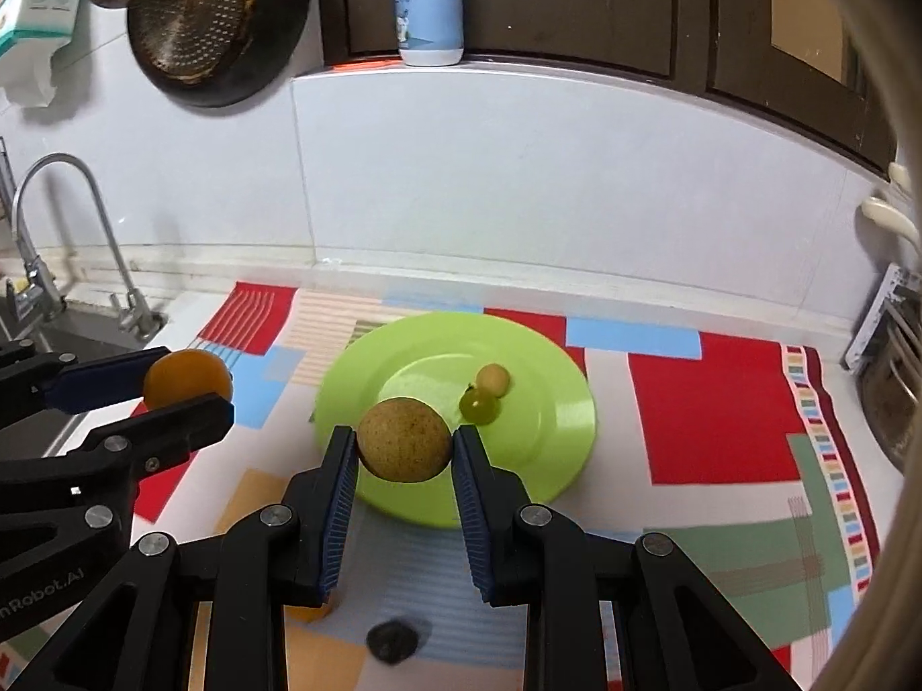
The soap bottle, compared to the orange at (183, 375), appears on the right side in the image.
For the orange at (183, 375) to get to the speckled tan round fruit at (403, 441), it must be dragged across the image to the right.
the on-screen vertical direction for getting the pan at (221, 27) to the orange at (183, 375) is down
From the camera's view, relative to the pan at (221, 27), the soap bottle is on the right.
